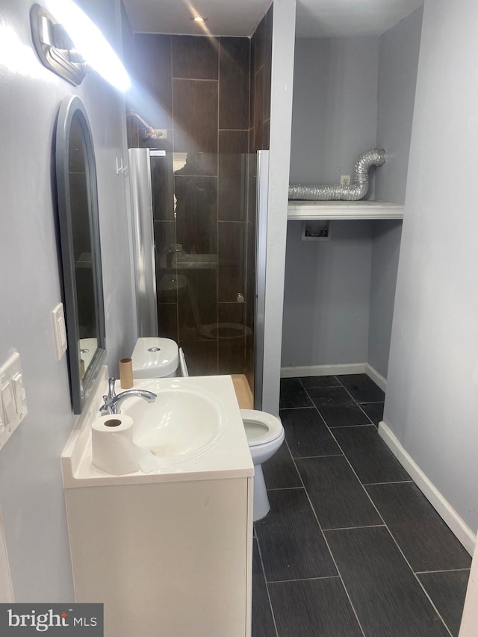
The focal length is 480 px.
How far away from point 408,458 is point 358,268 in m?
1.56

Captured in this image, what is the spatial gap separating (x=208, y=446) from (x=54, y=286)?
2.06ft

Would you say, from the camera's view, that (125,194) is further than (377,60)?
No

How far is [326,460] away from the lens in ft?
8.97

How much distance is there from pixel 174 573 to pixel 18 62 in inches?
51.7

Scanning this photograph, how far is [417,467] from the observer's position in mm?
2525

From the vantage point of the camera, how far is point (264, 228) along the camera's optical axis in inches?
107

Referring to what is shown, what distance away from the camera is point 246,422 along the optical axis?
2.46m

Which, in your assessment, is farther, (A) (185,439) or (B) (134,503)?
(A) (185,439)

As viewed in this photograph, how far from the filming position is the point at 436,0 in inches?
88.5

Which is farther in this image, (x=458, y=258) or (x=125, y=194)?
(x=125, y=194)

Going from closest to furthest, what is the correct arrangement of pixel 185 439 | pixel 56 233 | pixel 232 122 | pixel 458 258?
pixel 56 233 → pixel 185 439 → pixel 458 258 → pixel 232 122

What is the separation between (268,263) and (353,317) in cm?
128

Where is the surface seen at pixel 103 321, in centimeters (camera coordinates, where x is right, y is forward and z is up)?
(-48, 171, -1)

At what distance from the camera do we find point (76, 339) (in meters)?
1.27

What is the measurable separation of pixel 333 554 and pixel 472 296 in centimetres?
124

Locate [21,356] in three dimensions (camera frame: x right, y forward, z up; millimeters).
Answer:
(-412, 910, -72)

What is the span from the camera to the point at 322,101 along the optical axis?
331 cm

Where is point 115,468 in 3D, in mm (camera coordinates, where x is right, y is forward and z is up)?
(-328, 1275, -398)

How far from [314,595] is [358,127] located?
291cm

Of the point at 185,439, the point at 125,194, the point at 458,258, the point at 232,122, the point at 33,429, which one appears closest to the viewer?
the point at 33,429

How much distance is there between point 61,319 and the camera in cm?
118

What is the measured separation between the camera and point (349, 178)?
346 centimetres
